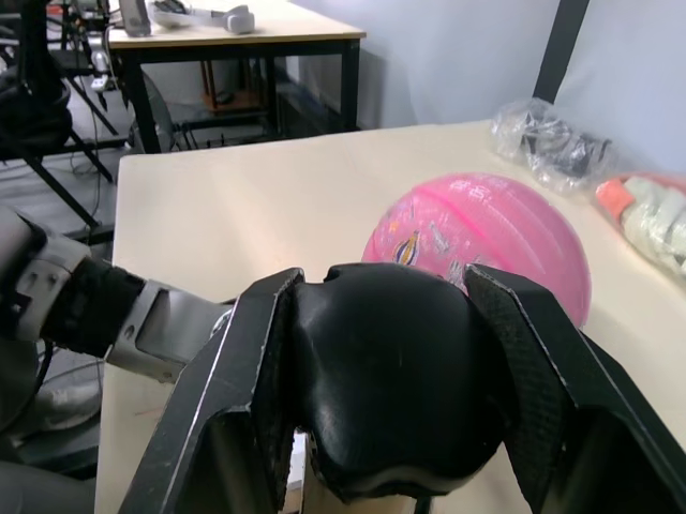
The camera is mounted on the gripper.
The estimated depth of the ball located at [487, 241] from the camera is 0.263 metres.
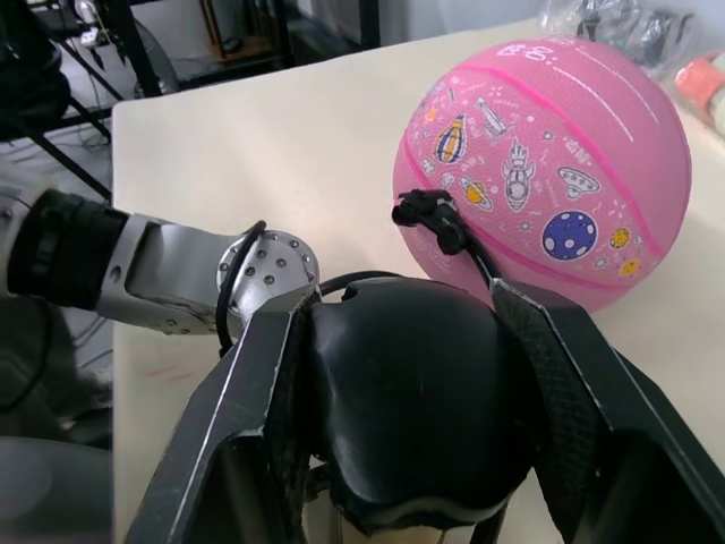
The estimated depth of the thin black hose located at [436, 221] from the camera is 0.212 metres.
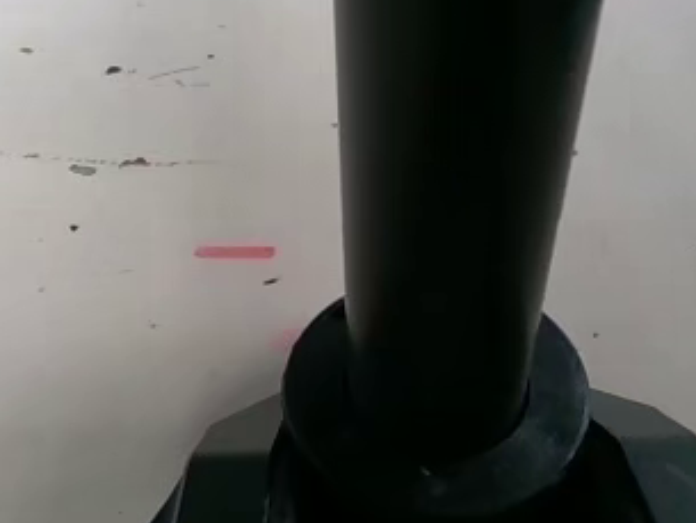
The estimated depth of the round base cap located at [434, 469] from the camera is 0.073 metres.
